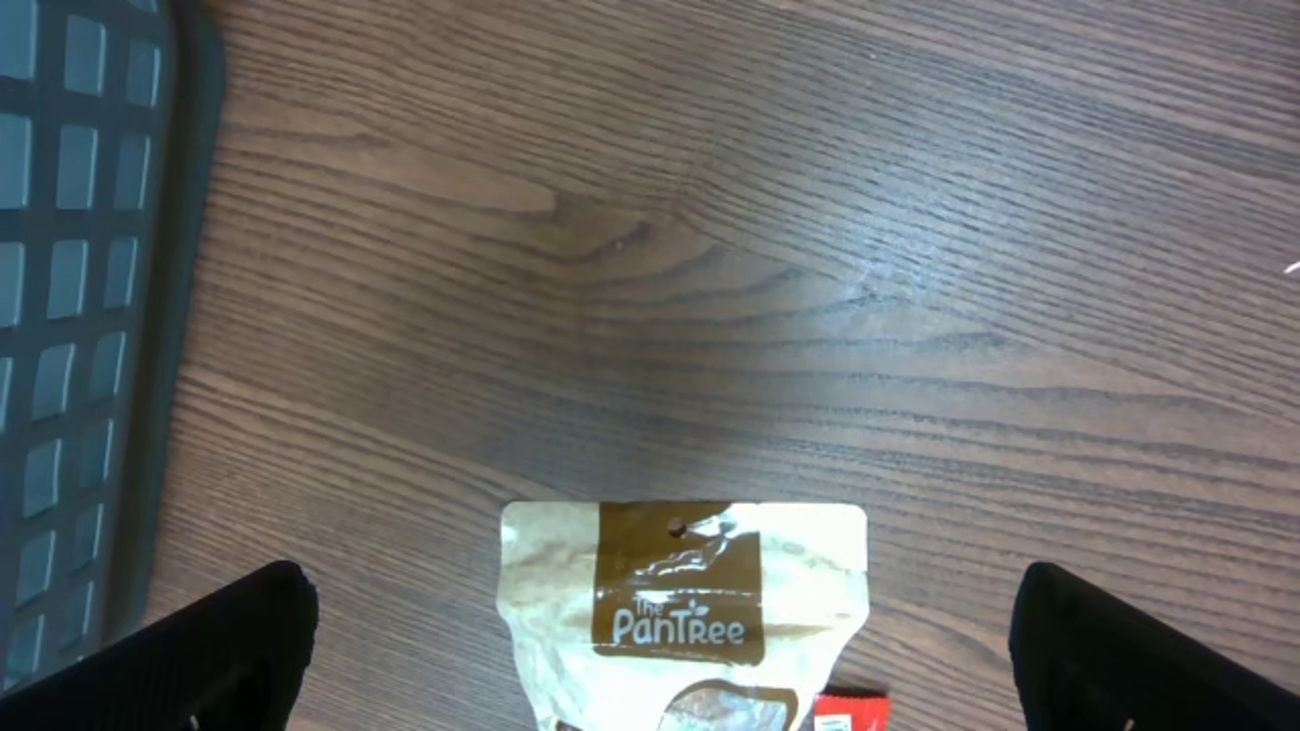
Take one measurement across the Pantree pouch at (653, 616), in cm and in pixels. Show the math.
Physical span ≈ 16.0 cm
Opposite edges: (502, 616), (866, 616)
Span in the image = 866 - 502 = 364 px
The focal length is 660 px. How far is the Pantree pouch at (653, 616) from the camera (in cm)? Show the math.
Distance from the camera = focal length · physical span / span in the image = 660 · 16.0 / 364 = 29.0 cm
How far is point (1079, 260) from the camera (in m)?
0.25
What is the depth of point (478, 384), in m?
0.29
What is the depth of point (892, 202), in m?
0.26
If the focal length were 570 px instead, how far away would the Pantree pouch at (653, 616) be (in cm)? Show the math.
Distance from the camera = focal length · physical span / span in the image = 570 · 16.0 / 364 = 25.1 cm
